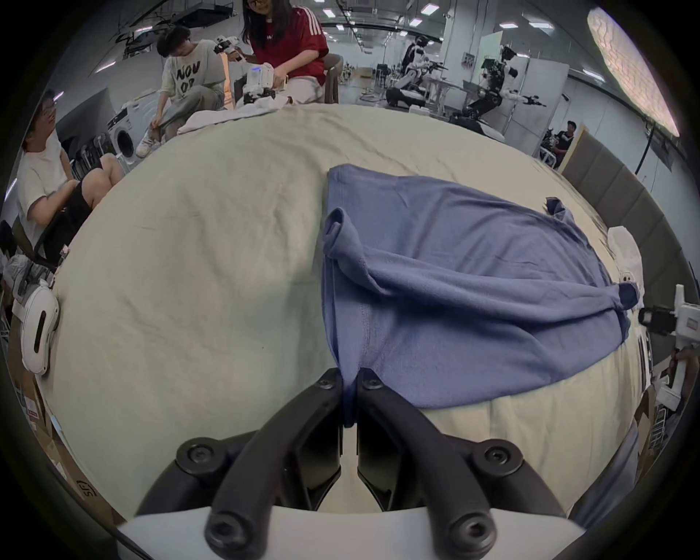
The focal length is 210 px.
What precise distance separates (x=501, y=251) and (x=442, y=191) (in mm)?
114

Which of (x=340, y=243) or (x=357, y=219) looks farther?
(x=357, y=219)

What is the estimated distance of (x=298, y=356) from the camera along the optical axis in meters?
0.142

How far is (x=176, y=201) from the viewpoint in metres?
0.239

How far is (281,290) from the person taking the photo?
0.169 meters

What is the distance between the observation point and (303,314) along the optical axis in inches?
6.29

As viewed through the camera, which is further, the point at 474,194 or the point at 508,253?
the point at 474,194

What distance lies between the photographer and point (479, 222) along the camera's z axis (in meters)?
0.228

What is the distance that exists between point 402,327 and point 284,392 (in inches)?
3.87

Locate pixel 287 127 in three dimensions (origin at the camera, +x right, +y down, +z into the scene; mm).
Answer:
(-160, -390, 418)

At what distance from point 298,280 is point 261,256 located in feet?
0.157

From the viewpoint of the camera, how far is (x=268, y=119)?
1.606 ft

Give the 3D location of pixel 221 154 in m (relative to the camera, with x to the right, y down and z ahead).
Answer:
(-0.275, -0.270, 0.330)

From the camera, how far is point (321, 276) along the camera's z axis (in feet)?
0.587

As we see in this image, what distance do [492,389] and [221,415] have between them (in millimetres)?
208

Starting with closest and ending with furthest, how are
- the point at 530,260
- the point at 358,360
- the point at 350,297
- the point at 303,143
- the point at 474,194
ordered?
the point at 358,360
the point at 350,297
the point at 530,260
the point at 474,194
the point at 303,143

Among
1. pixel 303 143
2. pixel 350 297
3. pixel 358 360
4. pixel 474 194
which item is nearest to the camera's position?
pixel 358 360

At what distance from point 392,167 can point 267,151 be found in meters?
0.237

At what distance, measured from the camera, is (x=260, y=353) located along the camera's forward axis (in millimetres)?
139

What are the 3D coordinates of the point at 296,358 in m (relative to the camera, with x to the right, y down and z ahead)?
(-0.039, 0.057, 0.141)

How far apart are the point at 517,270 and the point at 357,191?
21.5 centimetres

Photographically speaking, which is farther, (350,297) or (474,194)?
(474,194)

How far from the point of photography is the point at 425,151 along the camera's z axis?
376 millimetres
